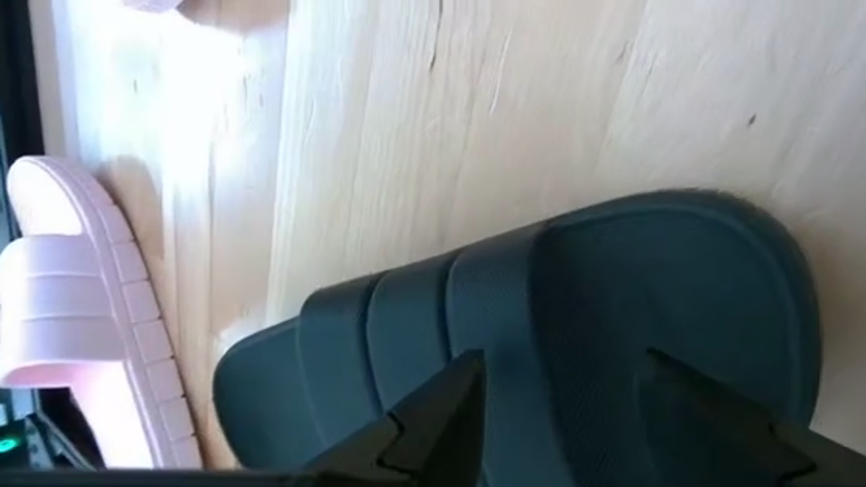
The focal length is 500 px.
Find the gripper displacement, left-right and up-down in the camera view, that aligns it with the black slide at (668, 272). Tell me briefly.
The offset is 28 mm right and 18 mm up.

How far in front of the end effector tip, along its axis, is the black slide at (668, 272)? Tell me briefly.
It's 14 mm.

